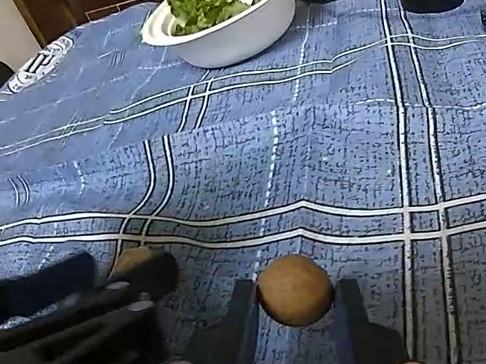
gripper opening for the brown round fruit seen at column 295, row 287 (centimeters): 2.0
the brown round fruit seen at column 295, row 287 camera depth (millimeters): 111
